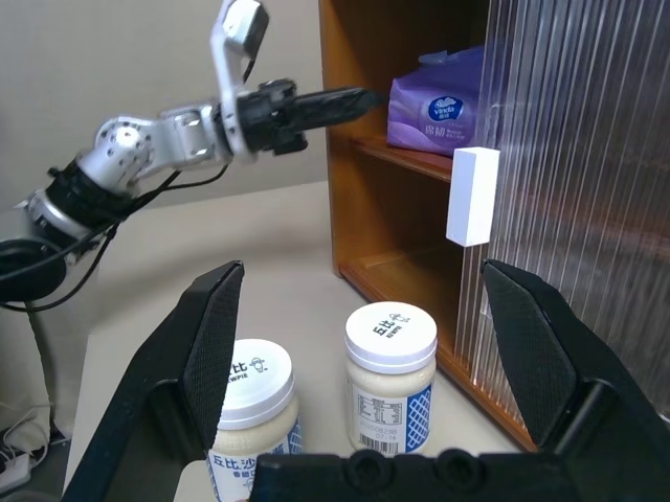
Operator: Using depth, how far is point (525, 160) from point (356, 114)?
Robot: approx. 0.167 metres
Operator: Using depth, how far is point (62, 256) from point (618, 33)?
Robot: approx. 0.381 metres
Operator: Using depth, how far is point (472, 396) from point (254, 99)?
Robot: approx. 0.280 metres
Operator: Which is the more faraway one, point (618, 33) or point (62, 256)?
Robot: point (62, 256)
